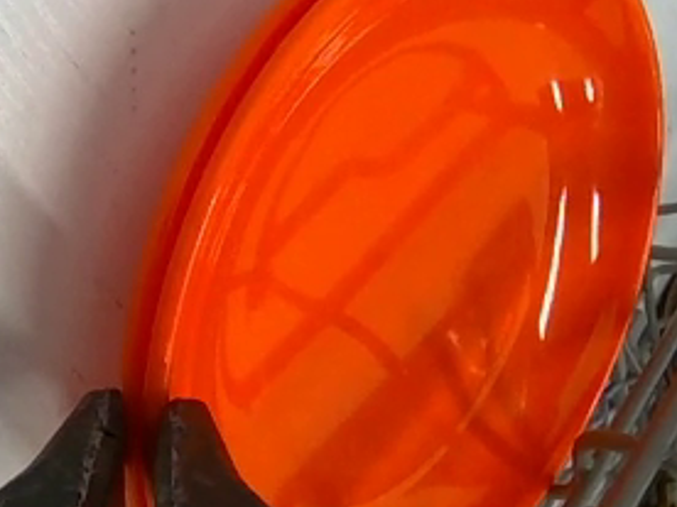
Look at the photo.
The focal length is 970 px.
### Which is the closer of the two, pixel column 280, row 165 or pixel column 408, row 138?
Pixel column 280, row 165

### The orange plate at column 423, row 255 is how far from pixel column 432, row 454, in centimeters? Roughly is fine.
Around 5 cm

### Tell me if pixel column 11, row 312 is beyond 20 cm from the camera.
No

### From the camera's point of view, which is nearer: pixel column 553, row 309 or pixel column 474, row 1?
Pixel column 474, row 1

